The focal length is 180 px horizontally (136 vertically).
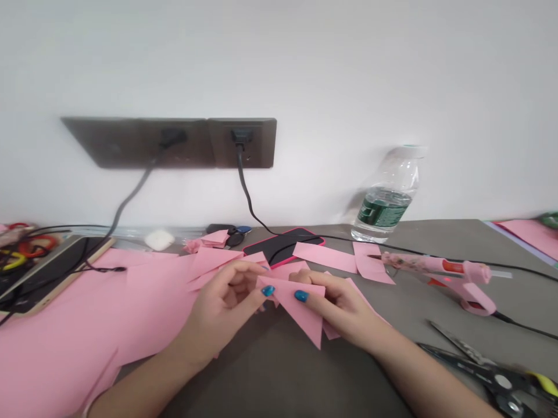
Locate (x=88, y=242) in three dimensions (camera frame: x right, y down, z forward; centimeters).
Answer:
(-41.8, 9.7, 35.2)

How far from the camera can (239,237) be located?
13.82 inches

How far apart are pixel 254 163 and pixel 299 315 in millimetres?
254

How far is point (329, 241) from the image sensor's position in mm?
353

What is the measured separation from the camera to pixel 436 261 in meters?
0.250

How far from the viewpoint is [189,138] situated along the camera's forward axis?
22.3cm

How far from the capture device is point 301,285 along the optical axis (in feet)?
0.652

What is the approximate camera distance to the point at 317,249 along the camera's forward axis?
331mm

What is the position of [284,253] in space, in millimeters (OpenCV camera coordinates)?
(10, 117, 359)

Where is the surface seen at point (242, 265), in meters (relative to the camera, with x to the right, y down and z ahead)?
(-0.043, 0.087, 0.204)

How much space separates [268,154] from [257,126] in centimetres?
4.9

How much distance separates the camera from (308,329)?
0.187 metres

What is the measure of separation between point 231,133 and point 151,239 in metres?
0.280

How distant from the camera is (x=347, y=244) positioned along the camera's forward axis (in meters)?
0.352

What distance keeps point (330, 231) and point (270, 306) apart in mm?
229

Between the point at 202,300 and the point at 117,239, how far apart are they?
27.7 cm

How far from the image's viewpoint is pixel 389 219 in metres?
0.314
